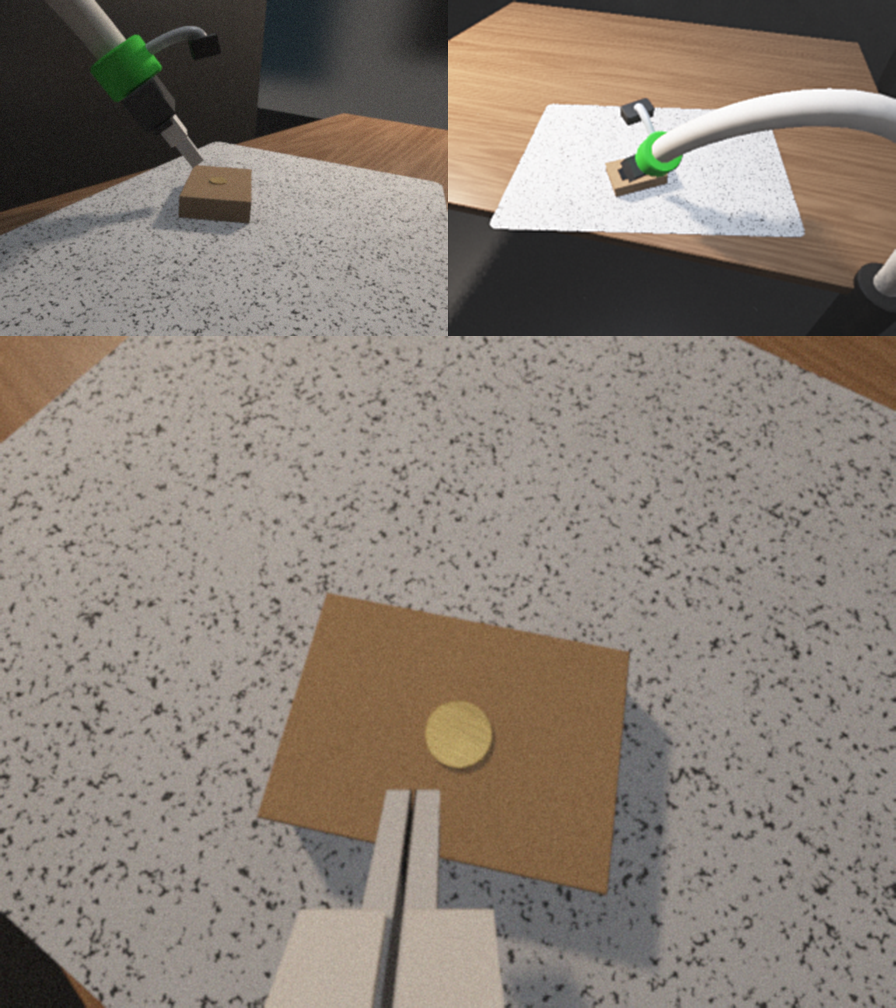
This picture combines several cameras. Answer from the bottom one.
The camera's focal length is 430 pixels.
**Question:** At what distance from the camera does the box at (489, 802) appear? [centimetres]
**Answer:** Roughly 14.6 centimetres

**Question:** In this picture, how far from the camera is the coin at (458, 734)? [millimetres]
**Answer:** Roughly 150 millimetres

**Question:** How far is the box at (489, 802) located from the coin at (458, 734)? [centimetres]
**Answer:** Roughly 2.5 centimetres

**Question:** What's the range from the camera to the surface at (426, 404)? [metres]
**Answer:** Roughly 0.228 metres

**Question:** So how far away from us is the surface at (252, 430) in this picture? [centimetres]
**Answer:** Roughly 22.3 centimetres

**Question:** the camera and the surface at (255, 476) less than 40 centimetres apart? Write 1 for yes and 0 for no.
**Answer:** 1

